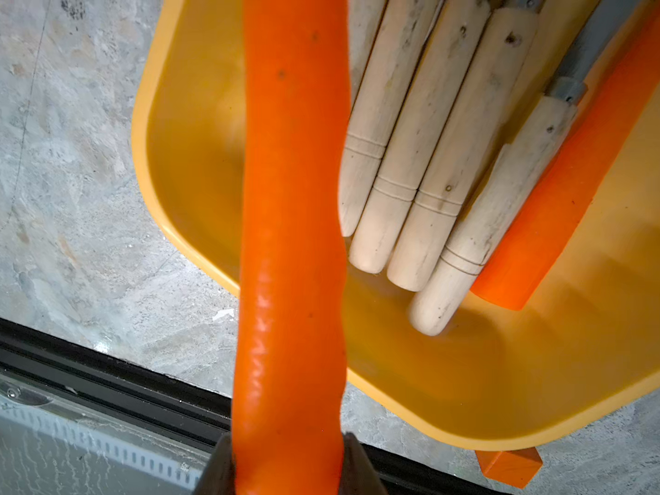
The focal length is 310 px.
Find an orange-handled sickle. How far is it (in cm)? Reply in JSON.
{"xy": [530, 248], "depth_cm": 17.5}
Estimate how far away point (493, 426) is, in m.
0.17
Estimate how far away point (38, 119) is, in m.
0.22
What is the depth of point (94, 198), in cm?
23.9
